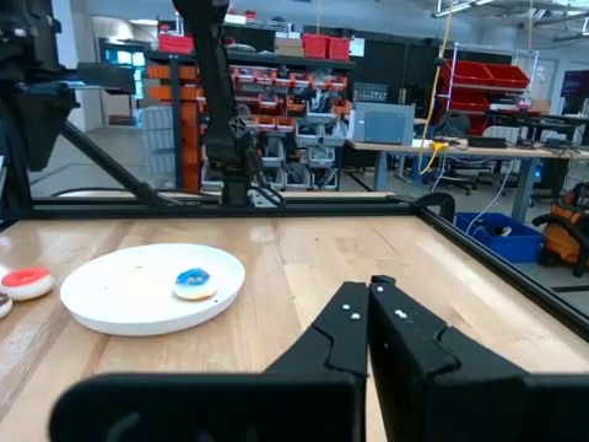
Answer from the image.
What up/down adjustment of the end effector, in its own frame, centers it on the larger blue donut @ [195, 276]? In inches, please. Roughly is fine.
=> down: 6 inches
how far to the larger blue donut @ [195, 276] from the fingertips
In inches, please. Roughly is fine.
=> 15 inches
